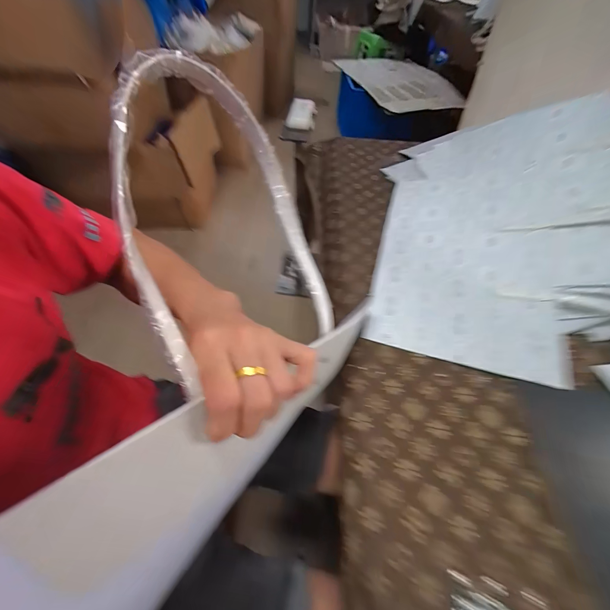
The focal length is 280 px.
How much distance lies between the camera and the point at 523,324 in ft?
1.375

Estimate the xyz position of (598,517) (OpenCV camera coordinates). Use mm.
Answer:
(308, 222, 296)

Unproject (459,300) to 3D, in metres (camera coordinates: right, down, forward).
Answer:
(0.247, -0.007, 0.450)

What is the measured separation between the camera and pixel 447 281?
476mm

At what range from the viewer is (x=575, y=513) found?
296 millimetres

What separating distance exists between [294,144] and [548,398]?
822 millimetres

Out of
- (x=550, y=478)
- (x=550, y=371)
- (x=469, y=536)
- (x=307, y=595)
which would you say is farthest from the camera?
(x=550, y=371)

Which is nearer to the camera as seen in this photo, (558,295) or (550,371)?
(550,371)

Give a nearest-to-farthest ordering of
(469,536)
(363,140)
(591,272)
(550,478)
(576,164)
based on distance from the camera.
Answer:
(469,536)
(550,478)
(591,272)
(576,164)
(363,140)

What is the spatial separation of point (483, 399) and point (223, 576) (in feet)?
1.323

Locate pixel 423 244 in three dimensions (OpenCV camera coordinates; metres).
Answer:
(0.222, -0.113, 0.527)

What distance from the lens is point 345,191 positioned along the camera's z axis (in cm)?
63.5

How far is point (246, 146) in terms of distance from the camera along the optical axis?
5.301 feet

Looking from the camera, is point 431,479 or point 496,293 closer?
point 431,479

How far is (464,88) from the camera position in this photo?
78.34 inches

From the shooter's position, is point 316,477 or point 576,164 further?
point 576,164

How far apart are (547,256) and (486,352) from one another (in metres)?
0.204

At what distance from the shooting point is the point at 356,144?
74.4 cm

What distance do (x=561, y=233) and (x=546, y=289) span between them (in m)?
0.105

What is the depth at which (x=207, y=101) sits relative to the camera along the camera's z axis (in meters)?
1.453

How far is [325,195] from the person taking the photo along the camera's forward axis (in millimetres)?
665

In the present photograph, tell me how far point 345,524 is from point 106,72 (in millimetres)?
1376

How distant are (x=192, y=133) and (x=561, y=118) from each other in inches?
65.95
